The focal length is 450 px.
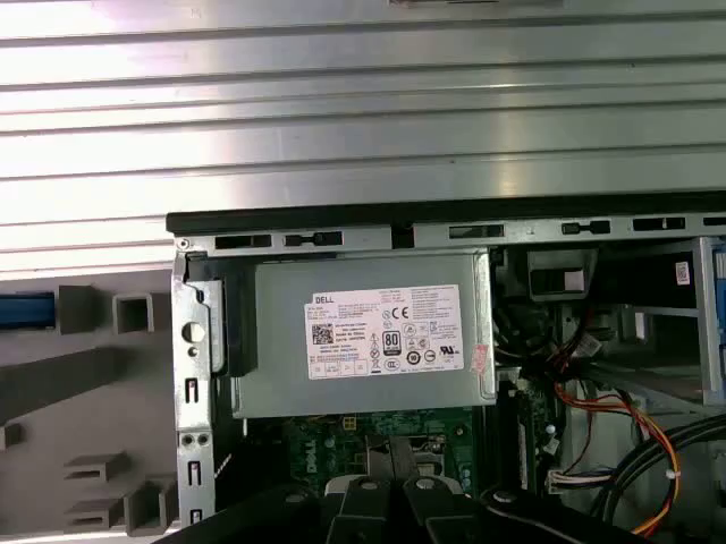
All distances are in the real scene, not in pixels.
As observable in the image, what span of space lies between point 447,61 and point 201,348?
32.5 centimetres

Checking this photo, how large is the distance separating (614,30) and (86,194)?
1.585ft

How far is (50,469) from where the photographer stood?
14.32 inches

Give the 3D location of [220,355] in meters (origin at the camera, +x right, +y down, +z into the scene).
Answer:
(-0.066, 0.036, 0.208)

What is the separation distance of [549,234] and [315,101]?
0.252m

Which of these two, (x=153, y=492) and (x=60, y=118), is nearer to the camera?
(x=153, y=492)

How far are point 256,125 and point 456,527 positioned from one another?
0.364 m

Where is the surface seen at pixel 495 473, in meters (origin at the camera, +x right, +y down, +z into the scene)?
(0.104, 0.155, 0.353)

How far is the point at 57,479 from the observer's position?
363 millimetres

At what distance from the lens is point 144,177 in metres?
0.381

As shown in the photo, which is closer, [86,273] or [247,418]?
[247,418]

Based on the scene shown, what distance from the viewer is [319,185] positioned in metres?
0.384

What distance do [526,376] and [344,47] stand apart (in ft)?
1.044

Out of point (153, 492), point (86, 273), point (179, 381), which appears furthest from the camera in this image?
point (86, 273)

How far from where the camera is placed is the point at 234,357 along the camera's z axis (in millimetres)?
210

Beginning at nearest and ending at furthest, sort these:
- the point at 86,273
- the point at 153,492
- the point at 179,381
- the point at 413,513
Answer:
the point at 413,513 → the point at 179,381 → the point at 153,492 → the point at 86,273

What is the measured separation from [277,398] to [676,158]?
1.301 ft

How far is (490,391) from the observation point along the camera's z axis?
223mm

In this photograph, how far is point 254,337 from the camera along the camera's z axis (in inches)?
8.65

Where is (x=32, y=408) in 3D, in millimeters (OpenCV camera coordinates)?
(-204, 81, 273)

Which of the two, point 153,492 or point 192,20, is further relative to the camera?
point 192,20

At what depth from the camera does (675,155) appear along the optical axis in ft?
1.281

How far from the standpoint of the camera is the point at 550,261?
22.8 cm
